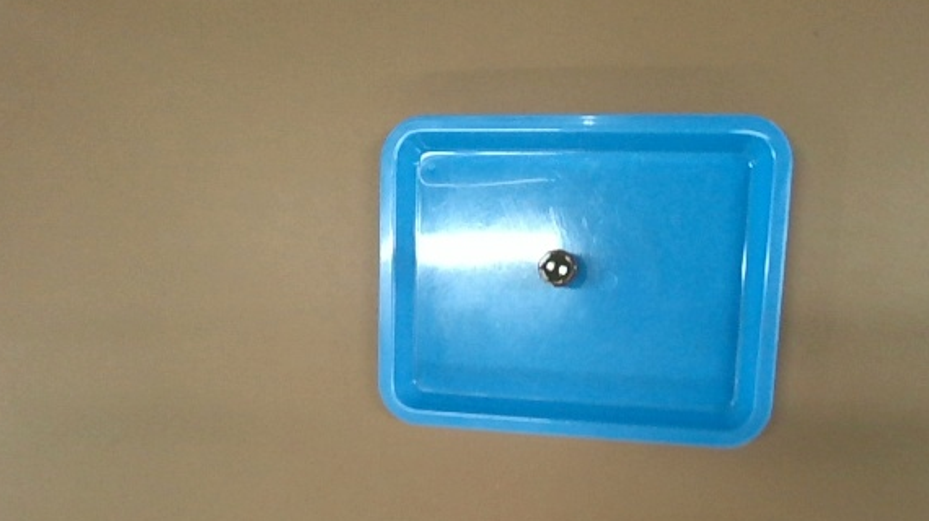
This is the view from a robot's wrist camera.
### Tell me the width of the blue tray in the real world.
0.333 metres.

